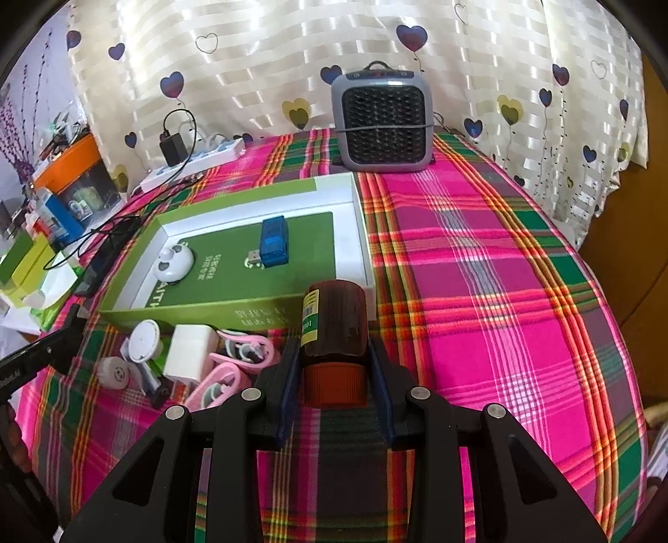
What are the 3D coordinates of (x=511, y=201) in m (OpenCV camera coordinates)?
(0.209, -0.091, 0.236)

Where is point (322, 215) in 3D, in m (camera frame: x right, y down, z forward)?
(-0.009, -0.064, 0.248)

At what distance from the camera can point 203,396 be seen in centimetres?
13.0

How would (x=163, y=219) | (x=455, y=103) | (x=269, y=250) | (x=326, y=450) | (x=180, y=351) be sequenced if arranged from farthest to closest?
(x=455, y=103), (x=163, y=219), (x=269, y=250), (x=180, y=351), (x=326, y=450)

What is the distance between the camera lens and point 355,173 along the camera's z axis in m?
0.301

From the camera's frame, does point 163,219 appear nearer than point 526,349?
No

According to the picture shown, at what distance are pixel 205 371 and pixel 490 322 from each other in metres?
0.190

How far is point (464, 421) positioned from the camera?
65 millimetres

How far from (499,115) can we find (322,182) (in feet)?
1.713

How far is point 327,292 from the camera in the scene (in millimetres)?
114

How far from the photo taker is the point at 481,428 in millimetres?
61

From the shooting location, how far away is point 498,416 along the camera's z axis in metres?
0.060

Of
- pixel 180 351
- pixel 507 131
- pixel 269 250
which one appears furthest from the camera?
pixel 507 131

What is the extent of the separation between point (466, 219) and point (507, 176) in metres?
0.156

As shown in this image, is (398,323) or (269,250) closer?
(398,323)

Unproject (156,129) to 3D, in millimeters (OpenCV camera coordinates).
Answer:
(-430, -368, 439)

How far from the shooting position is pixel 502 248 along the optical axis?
0.190m

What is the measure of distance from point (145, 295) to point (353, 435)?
0.231 m

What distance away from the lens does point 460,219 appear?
0.224 meters

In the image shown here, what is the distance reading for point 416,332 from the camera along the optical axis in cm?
15.5

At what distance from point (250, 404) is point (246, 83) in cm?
56.5

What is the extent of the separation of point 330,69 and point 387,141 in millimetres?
284

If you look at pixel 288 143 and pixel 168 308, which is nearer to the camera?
pixel 168 308
